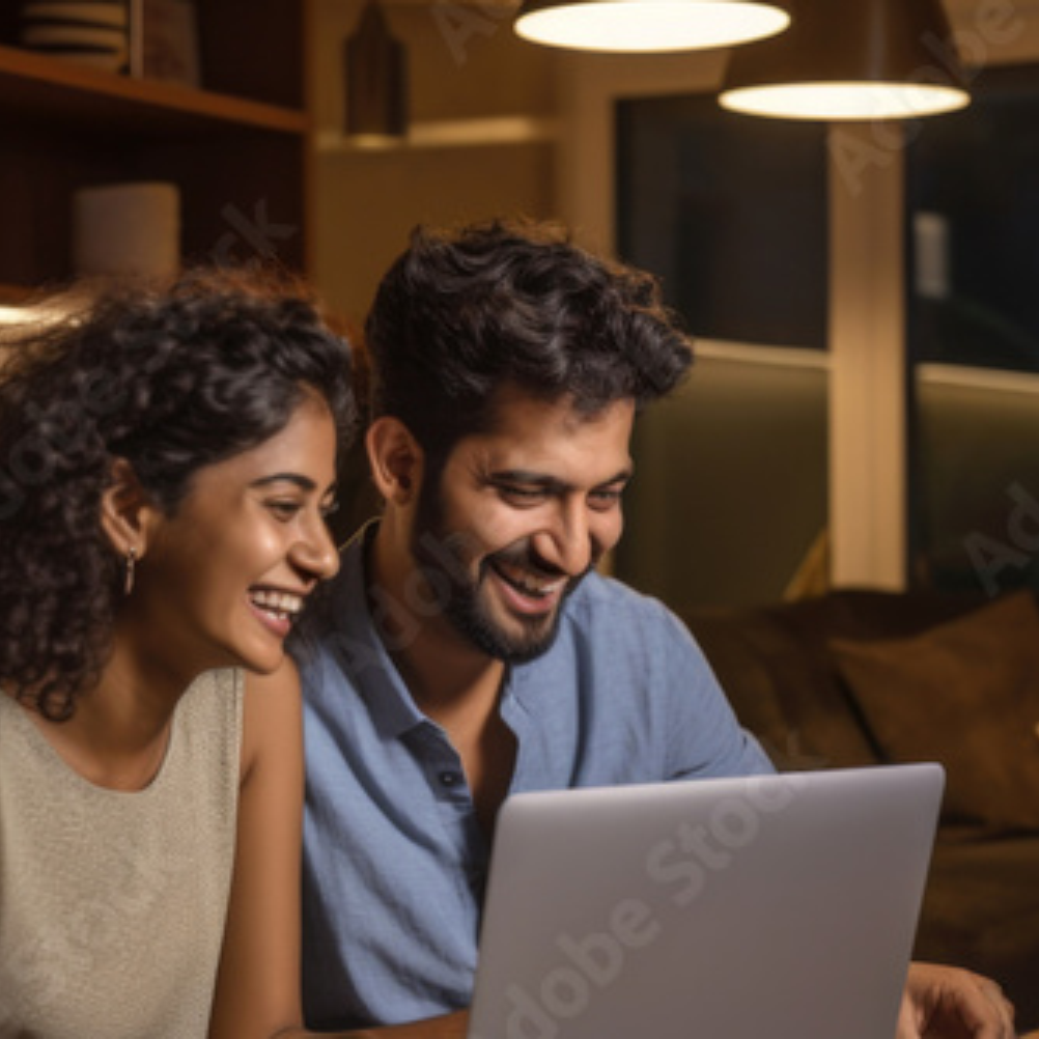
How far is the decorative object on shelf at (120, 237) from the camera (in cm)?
361.5
